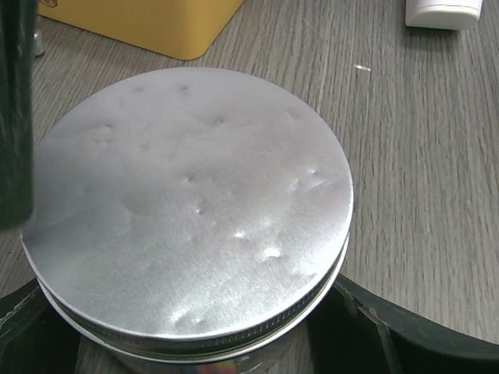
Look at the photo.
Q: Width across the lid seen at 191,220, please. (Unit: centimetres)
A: 8.1
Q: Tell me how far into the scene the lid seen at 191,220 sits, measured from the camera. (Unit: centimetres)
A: 9.2
